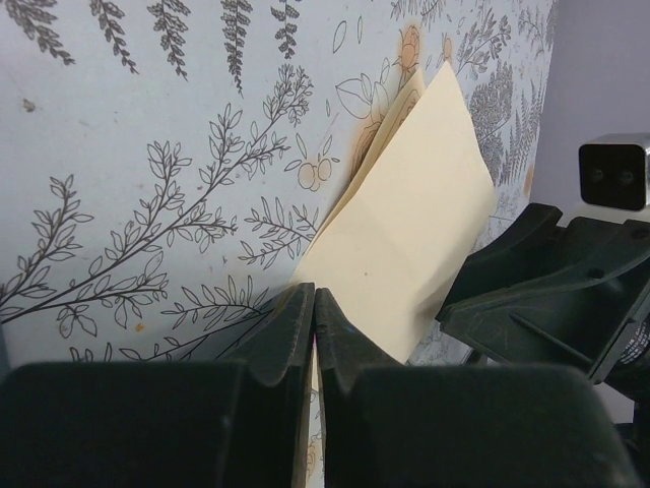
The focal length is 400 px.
the spot at x=405, y=86 distance from lens: 7.1 inches
farther of the spot at x=138, y=139 and the spot at x=483, y=192: The spot at x=483, y=192
closest to lens, the spot at x=285, y=100 or the spot at x=113, y=50: The spot at x=113, y=50
measured distance the spot at x=285, y=100 to the spot at x=138, y=139: 2.0 inches
sensor-to-spot at x=217, y=187 distance: 4.3 inches
the spot at x=111, y=68 z-depth: 3.2 inches
the spot at x=217, y=187 ↔ the spot at x=111, y=68 distance: 1.5 inches
Euclidean distance the spot at x=113, y=50 to the spot at x=483, y=192: 7.5 inches
